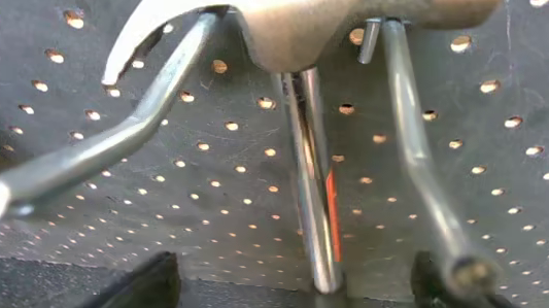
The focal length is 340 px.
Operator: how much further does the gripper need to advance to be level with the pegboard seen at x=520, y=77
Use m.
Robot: 0.022 metres
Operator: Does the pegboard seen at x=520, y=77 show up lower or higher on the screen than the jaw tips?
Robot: higher
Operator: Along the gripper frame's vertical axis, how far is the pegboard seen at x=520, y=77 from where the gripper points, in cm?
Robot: 4.8 centimetres up
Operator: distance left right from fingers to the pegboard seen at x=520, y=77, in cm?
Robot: 6.3 centimetres to the right
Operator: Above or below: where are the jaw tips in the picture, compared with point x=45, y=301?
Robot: above
